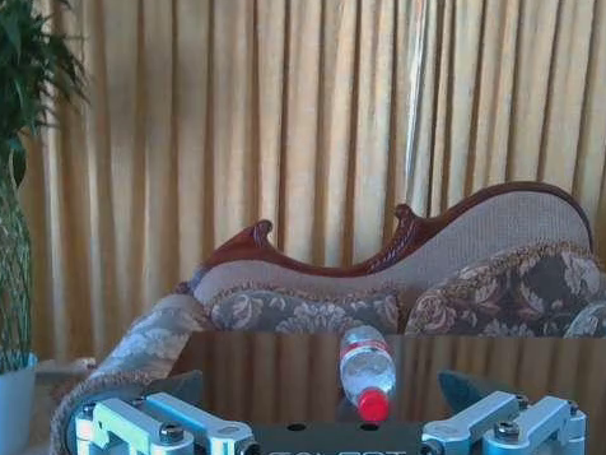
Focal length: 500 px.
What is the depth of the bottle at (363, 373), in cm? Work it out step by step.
Real size: about 6.4 cm
Edge pixels: (340, 373), (395, 373)
Apparent size = 395 - 340 = 55 px
Distance from the camera = focal length * real size / apparent size = 500 * 6.4 / 55 = 58.2 cm
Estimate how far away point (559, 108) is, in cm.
254.7
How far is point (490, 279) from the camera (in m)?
1.81
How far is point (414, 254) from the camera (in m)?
2.05
